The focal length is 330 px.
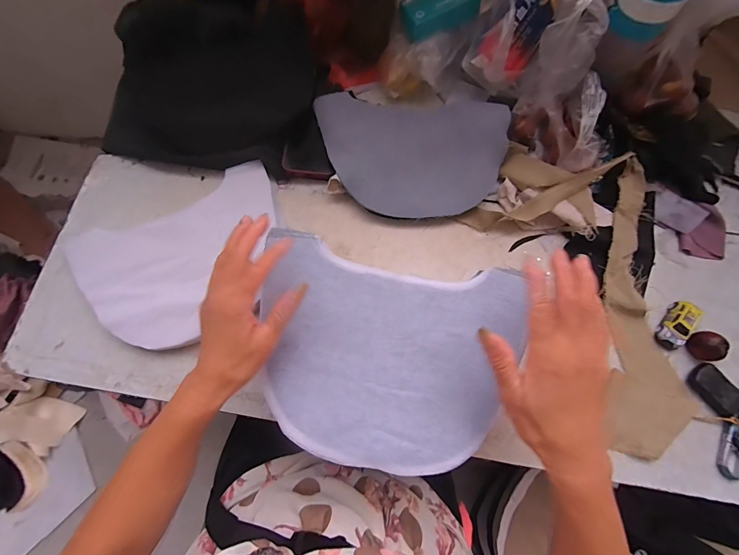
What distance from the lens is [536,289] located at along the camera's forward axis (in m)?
0.255

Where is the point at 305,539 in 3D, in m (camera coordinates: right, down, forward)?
(-0.067, 0.274, 0.345)

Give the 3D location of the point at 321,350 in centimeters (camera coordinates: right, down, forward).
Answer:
(-4.7, 7.3, 32.6)

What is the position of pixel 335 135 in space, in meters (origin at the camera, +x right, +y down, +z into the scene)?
(-0.049, -0.201, 0.470)

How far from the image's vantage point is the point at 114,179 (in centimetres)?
49.3

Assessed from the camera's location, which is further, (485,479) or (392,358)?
(485,479)

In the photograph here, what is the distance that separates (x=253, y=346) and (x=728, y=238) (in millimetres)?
633

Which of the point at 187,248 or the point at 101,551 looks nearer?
the point at 101,551

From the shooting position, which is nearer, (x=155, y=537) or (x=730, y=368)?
(x=155, y=537)

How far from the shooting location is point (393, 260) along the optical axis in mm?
457

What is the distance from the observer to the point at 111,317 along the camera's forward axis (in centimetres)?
41.2

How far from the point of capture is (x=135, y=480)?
0.278 meters

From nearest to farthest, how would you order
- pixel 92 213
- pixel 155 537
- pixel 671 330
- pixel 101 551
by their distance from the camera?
pixel 101 551 → pixel 155 537 → pixel 671 330 → pixel 92 213

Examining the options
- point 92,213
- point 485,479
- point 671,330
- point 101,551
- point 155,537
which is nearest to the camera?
point 101,551

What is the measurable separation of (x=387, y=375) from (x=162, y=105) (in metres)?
0.495

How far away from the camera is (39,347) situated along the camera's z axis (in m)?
0.425

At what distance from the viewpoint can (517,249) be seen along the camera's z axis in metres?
0.462

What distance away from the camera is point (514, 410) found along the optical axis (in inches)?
9.87

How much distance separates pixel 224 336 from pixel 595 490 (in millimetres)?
304

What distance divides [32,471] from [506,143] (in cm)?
117.7

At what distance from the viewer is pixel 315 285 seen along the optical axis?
0.348m

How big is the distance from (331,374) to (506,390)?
15.6 cm

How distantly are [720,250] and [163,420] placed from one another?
0.694 m
